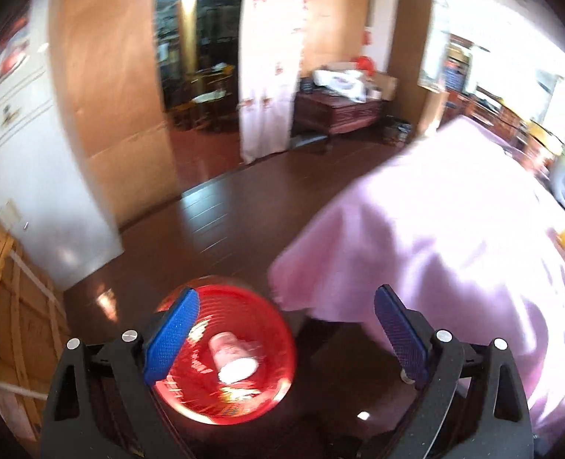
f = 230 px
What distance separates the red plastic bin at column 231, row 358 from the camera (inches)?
12.5 inches
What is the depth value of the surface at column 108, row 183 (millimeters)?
1061 millimeters
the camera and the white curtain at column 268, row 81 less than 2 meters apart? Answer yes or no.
Yes
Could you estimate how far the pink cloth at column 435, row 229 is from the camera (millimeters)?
165 millimeters
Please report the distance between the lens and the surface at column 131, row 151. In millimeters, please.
1078 millimeters
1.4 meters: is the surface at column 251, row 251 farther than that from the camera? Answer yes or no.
No
